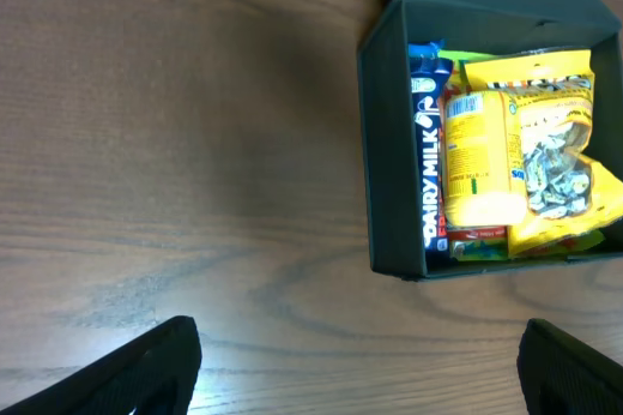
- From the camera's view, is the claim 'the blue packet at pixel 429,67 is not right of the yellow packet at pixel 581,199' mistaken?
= no
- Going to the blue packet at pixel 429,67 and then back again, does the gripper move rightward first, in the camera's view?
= yes
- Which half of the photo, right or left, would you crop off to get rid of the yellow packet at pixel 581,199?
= right
